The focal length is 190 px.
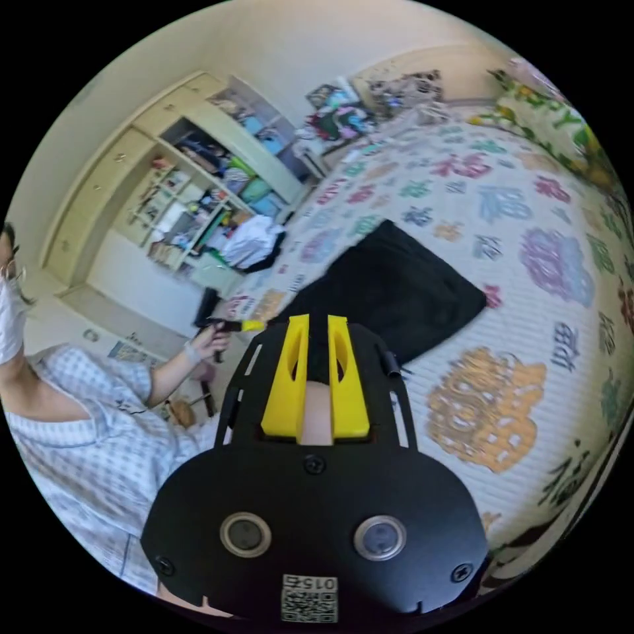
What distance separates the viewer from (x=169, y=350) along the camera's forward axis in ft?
6.785

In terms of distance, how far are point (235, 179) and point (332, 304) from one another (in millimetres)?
2511

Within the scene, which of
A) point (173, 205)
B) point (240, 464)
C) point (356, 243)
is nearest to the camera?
point (240, 464)

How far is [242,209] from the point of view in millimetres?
2058

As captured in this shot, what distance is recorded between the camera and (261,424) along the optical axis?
0.198 feet

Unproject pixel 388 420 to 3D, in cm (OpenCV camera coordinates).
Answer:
(2.6, 3.6, 6.1)

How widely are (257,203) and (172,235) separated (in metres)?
1.282

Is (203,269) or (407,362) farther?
(203,269)

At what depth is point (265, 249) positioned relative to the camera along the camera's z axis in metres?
0.832

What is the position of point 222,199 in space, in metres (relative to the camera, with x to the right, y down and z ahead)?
(-1.235, -1.563, 1.887)

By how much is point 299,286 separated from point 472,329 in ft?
1.649

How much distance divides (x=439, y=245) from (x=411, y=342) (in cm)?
22.5

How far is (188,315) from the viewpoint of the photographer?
101.94 inches

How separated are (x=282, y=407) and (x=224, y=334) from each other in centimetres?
48.2

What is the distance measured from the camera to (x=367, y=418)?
0.204 ft

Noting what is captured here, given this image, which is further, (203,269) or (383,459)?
(203,269)

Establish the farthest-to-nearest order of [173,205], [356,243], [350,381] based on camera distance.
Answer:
[173,205] > [356,243] > [350,381]

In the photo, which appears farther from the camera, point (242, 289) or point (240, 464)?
point (242, 289)

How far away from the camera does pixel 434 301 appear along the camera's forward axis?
30.4 cm

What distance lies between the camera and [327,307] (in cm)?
47.4

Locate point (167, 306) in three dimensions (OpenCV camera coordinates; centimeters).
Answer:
(-235.3, -24.9, 232.7)

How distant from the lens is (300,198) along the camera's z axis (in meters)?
2.336

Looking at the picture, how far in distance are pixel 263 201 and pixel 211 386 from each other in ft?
8.130
